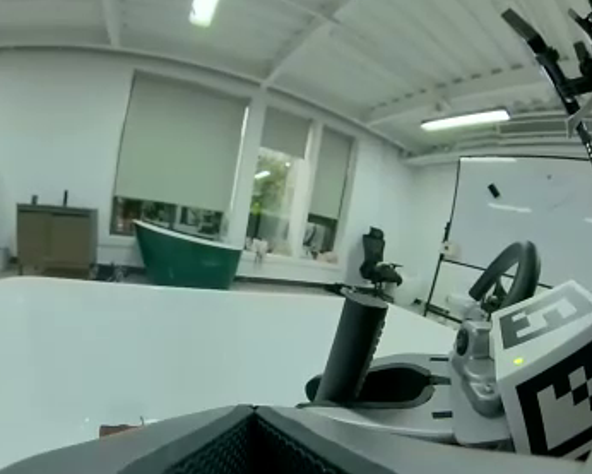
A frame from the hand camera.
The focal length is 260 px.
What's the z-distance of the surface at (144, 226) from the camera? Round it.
~2.27 meters

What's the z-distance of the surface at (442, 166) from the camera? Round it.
~4.52 meters

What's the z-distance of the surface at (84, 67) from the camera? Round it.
~2.30 meters

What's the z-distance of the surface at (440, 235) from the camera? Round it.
~4.34 meters

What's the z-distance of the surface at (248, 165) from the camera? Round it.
~3.48 meters

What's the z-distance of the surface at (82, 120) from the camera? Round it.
~2.39 meters

